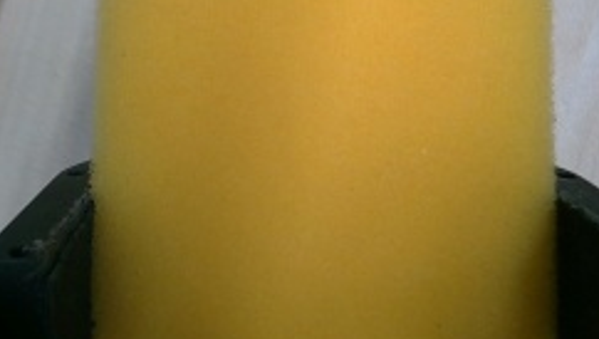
In this image, which is closer: the spot at column 100, row 256 or the spot at column 585, row 157?
the spot at column 100, row 256
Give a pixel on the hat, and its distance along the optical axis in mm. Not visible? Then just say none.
none
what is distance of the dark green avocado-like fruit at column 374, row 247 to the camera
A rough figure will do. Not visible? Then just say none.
none
